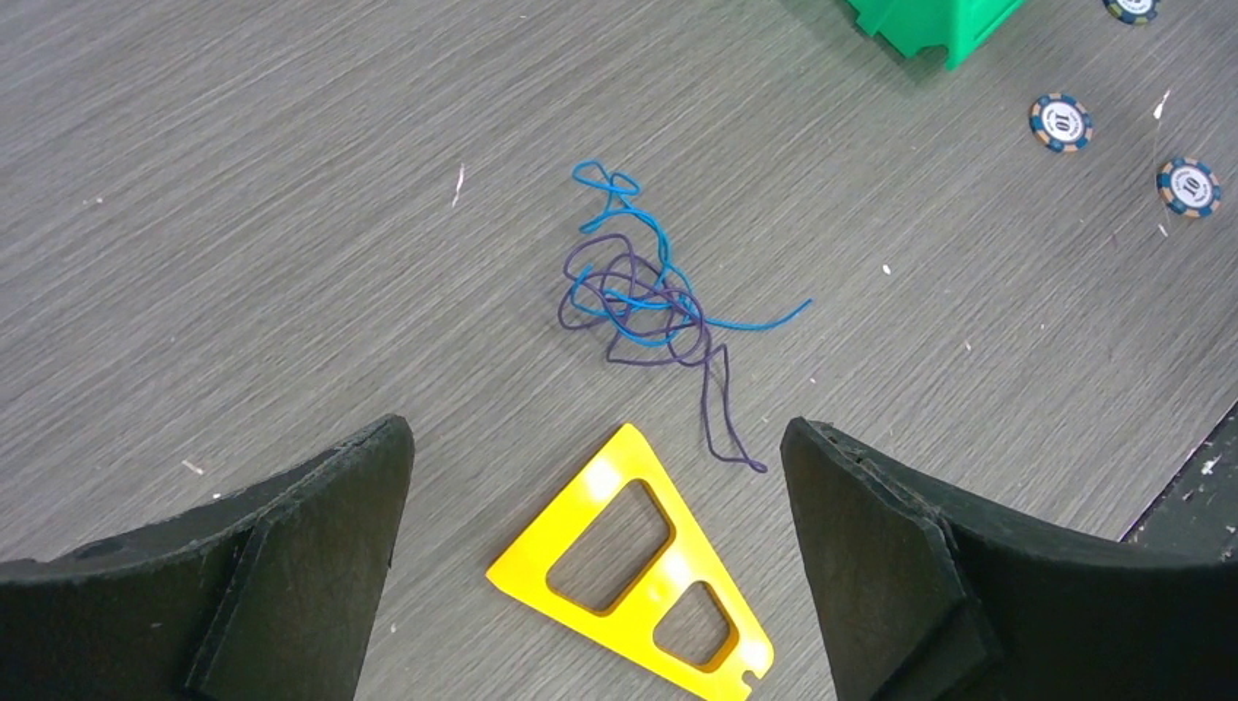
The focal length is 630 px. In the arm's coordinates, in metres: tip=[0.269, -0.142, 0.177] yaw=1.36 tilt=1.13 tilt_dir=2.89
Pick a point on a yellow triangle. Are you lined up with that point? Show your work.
Yellow triangle: pixel (685, 562)
Going straight down, the gripper lands at: (579, 474)
Error right in the picture ≈ 0.049 m
Error up in the picture ≈ -0.041 m
Picture right, in the arm's axes = (cos(yaw), sin(yaw)) = (cos(1.36), sin(1.36)) = (0.209, 0.978)
Picture up, in the arm's axes = (-sin(yaw), cos(yaw)) = (-0.978, 0.209)
Move = error right · picture right + error up · picture up = 0.049 · (0.209, 0.978) + (-0.041) · (-0.978, 0.209) = (0.050, 0.039) m
New position = tip + move = (0.269, -0.142) + (0.050, 0.039) = (0.319, -0.103) m
Length of the move = √(0.050² + 0.039²) = 0.063 m
Lined up (within 0.02 m)? 0.063 ≥ 0.02, so no
